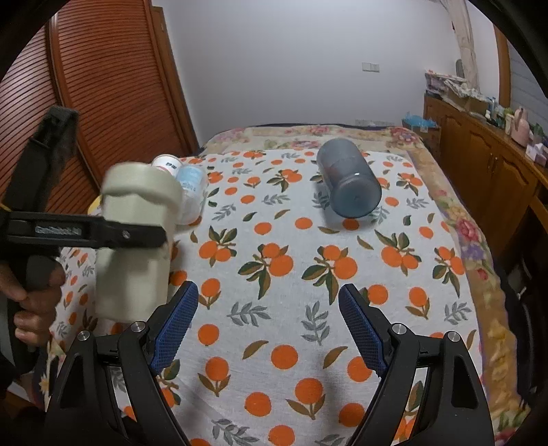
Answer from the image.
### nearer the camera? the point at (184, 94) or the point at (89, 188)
Between the point at (184, 94) and the point at (89, 188), the one more in the foreground is the point at (89, 188).

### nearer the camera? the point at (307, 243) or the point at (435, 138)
Between the point at (307, 243) and the point at (435, 138), the one more in the foreground is the point at (307, 243).

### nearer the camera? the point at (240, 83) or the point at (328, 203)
Between the point at (240, 83) and the point at (328, 203), the one more in the foreground is the point at (328, 203).

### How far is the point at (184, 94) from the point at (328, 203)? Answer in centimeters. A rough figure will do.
The point at (184, 94) and the point at (328, 203) are 244 cm apart.

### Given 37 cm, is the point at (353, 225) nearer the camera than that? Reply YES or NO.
YES

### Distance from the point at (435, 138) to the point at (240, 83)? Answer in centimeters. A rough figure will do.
The point at (240, 83) and the point at (435, 138) are 190 cm apart.

